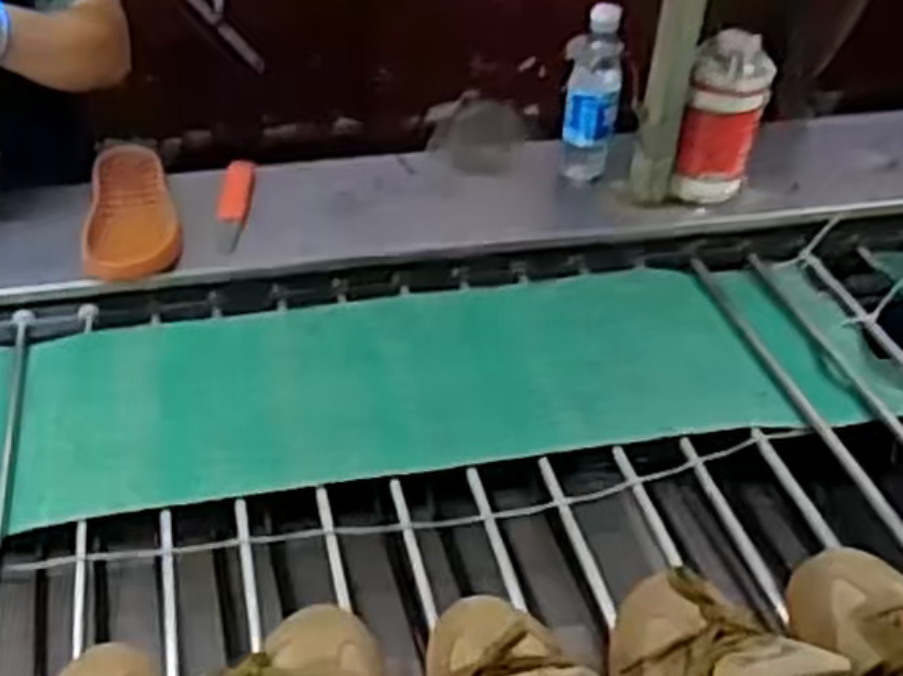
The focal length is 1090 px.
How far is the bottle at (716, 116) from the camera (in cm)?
127.1
